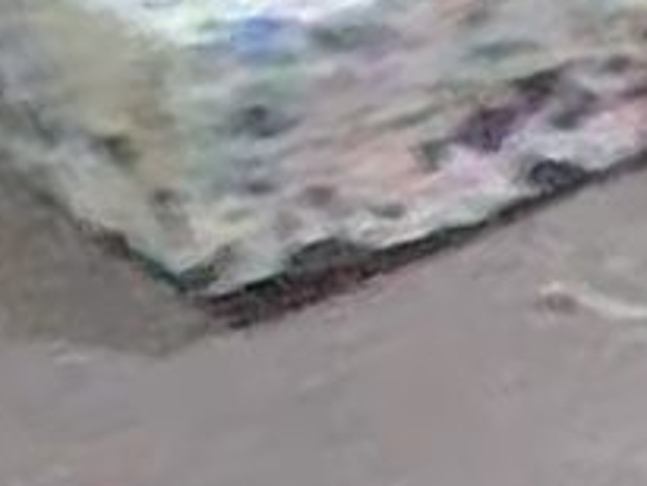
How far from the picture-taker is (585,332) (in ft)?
2.10

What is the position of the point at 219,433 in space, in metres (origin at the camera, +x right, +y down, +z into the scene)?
(-0.028, 0.051, 0.600)

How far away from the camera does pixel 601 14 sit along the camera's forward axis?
26.42 inches

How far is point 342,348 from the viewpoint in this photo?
638 millimetres

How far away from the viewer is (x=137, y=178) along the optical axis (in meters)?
0.63

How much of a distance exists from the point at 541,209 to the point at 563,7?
0.206 ft

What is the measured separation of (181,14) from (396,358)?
0.369 ft

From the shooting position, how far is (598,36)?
2.210ft

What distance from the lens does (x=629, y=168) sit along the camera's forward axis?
69.7 cm

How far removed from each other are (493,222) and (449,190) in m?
0.02

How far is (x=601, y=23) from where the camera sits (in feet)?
2.20

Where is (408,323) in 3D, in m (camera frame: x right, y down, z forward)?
(0.025, 0.023, 0.647)

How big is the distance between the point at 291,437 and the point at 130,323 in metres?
0.08

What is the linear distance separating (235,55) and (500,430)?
4.84 inches

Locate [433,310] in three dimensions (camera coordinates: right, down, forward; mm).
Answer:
(32, 20, 651)

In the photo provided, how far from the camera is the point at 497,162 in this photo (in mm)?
667

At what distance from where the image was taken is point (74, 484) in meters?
0.58
